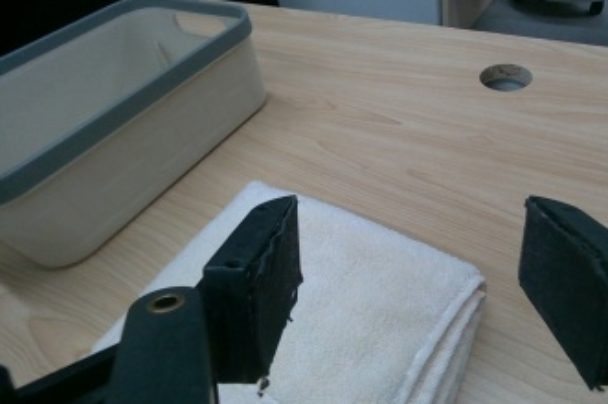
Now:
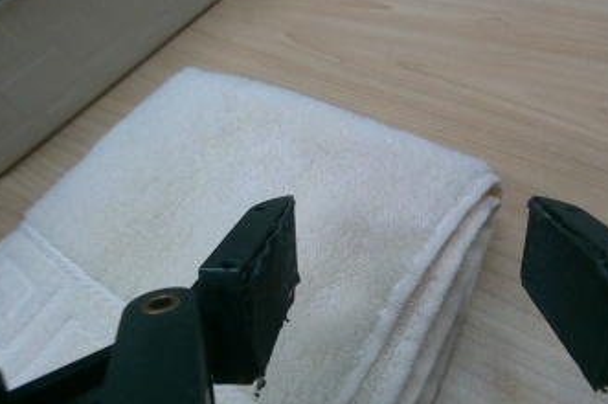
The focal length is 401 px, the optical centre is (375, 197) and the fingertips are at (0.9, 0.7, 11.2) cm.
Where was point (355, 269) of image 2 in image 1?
[388, 341]
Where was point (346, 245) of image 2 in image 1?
[381, 324]
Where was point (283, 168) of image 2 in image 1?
[334, 267]
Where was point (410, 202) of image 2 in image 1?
[425, 296]
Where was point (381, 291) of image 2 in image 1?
[406, 357]
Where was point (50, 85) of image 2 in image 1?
[136, 184]
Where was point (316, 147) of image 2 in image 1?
[358, 252]
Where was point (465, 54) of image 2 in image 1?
[459, 166]
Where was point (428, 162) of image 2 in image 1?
[436, 266]
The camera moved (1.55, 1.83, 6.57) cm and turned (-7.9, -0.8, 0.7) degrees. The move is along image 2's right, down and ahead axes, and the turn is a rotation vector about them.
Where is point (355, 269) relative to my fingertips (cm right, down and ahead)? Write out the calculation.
In image 1: (388, 341)
Lens distortion: small
Without the rotation = (388, 341) rotated by (7.9, 0.8, -0.7) degrees = (394, 281)
Disparity in x = 394 − 355 = 39 px
Pixels from centre = 394 − 375 = 19 px
Depth = (focal length × move right − pixels from centre × move ahead) ÷ disparity = (401 × 1.55 − 19 × 6.57) ÷ 39 = (621.55 − 124.83) ÷ 39 = 496.72 ÷ 39 = 12.7 cm
Right of the camera = (x − centre x) × depth ÷ focal length = (355 − 375) × 12.7 ÷ 401 = -0.6 cm
Down from the camera = (y − centre y) × depth ÷ focal length = (269 − 197) × 12.7 ÷ 401 = 2.3 cm
From the fingertips = (right, down, depth) − fingertips = (-0.6, 2.3, 12.7) − (0.9, 0.7, 11.2) = (-1.5, 1.6, 1.5) cm
Between the fingers? no
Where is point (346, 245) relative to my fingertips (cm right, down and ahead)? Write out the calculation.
In image 1: (381, 324)
Lens distortion: small
Without the rotation = (381, 324) rotated by (7.9, 0.8, -0.7) degrees = (387, 265)
Disparity in x = 387 − 346 = 41 px
Pixels from centre = 387 − 375 = 12 px
Depth = (focal length × move right − pixels from centre × move ahead) ÷ disparity = (401 × 1.55 − 12 × 6.57) ÷ 41 = (621.55 − 78.84) ÷ 41 = 542.71 ÷ 41 = 13.2 cm
Right of the camera = (x − centre x) × depth ÷ focal length = (346 − 375) × 13.2 ÷ 401 = -1.0 cm
Down from the camera = (y − centre y) × depth ÷ focal length = (245 − 197) × 13.2 ÷ 401 = 1.6 cm
From the fingertips = (right, down, depth) − fingertips = (-1.0, 1.6, 13.2) − (0.9, 0.7, 11.2) = (-1.9, 0.9, 2.0) cm
Between the fingers? no
